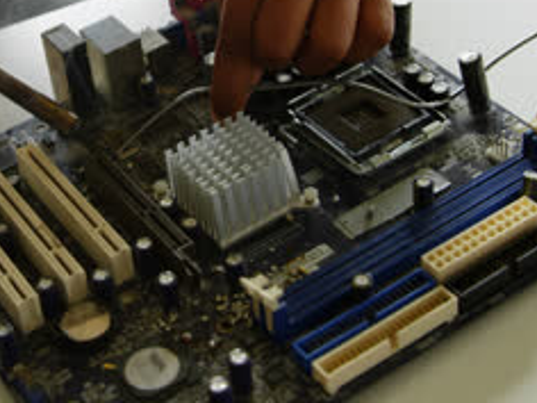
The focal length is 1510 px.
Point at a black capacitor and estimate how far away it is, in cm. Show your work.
Location: (474, 83)
Endpoints: (469, 51), (481, 114)
Size in pixels = √((481 - 469)² + (114 - 51)²) = 64 px
Real size ≈ 2.5 cm
Distance from the camera = focal length · real size / size in pixels = 1510 · 2.5 / 64 = 59.0 cm
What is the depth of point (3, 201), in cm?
57.9
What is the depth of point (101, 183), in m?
0.583
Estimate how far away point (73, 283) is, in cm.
54.3
